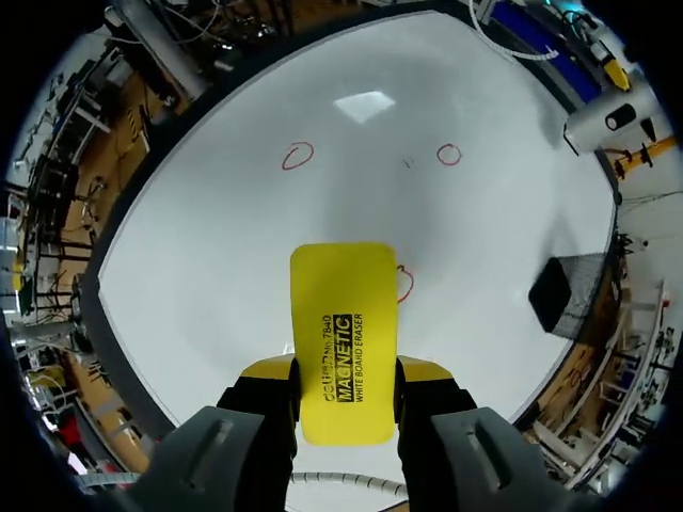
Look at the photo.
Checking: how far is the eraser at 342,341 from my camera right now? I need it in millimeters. about 90mm
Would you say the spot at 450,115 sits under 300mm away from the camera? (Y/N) Y
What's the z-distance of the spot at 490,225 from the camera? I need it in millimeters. about 198mm
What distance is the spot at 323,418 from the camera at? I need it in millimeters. about 85mm
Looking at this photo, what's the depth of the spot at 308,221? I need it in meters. about 0.199m
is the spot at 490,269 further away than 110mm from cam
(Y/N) Y
